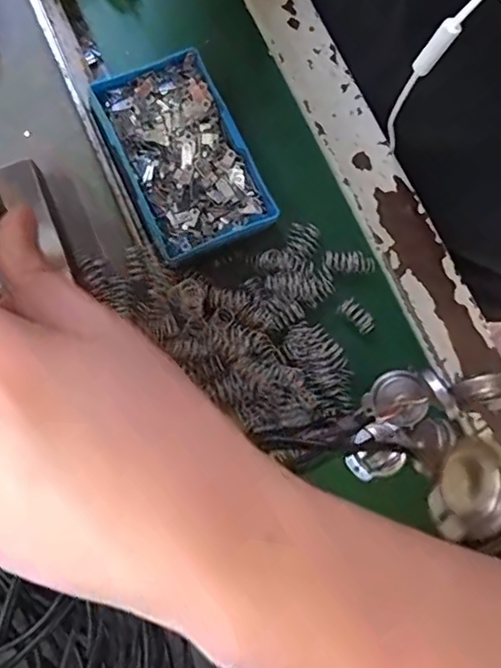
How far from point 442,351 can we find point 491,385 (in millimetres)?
89

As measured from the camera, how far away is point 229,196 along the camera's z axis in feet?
1.02

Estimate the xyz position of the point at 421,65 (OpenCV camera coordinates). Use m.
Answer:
(0.078, -0.123, 0.240)

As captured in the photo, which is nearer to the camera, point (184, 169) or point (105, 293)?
point (105, 293)

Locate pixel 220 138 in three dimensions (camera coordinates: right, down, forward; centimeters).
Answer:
(-1.7, -11.4, 30.1)

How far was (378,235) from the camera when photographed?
330mm

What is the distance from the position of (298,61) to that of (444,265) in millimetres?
154

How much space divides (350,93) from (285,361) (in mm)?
172

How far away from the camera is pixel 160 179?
303 mm

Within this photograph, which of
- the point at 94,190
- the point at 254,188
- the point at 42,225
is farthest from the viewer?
the point at 254,188

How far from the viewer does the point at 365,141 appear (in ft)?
1.08

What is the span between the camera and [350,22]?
31.9 centimetres

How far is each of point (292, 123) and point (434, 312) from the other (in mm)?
141

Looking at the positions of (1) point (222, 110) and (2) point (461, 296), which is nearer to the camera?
(1) point (222, 110)

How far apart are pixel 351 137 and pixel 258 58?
0.258ft

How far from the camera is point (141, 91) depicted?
295mm

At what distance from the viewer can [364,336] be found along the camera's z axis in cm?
32.6

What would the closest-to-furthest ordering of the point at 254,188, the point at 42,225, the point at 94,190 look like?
the point at 42,225 → the point at 94,190 → the point at 254,188

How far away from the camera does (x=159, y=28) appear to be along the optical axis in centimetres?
31.4

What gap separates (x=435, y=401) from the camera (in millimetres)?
285

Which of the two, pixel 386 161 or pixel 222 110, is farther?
pixel 386 161

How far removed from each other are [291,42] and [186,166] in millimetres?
110

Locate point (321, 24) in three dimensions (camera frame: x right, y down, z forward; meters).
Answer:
(0.047, -0.199, 0.327)
